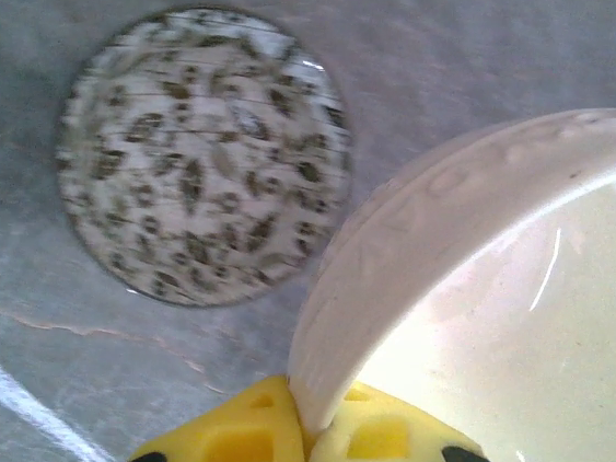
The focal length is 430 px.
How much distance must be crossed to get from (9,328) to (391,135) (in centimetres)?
23.3

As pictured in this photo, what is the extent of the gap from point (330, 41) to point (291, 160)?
0.247 feet

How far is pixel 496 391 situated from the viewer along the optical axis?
0.444ft

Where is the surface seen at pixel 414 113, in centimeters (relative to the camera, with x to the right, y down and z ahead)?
(6.9, -7.6, 28.0)

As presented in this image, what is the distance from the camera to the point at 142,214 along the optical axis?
0.198 meters

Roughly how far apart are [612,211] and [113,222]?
174 mm

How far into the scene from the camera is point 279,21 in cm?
22.1

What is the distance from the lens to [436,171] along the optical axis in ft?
0.254

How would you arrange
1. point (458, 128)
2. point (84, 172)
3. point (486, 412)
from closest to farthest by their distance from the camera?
point (486, 412) < point (84, 172) < point (458, 128)

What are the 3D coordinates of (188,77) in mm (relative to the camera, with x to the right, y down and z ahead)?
(-53, -68, 192)

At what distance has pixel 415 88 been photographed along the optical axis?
0.901 ft

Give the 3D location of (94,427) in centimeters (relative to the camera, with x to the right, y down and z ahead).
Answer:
(-11.7, 10.7, 23.2)

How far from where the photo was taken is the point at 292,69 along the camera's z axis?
0.183 m

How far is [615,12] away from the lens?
1.157 ft

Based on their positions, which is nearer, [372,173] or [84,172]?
[84,172]

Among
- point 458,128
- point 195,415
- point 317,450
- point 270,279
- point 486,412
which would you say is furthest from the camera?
point 458,128

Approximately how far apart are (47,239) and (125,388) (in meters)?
0.093

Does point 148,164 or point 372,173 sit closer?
point 148,164

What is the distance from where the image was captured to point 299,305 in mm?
277

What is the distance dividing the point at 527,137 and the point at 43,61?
0.618ft

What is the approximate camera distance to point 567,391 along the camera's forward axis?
0.130 metres

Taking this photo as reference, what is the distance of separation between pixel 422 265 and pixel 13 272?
0.198 meters

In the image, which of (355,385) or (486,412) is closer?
(355,385)
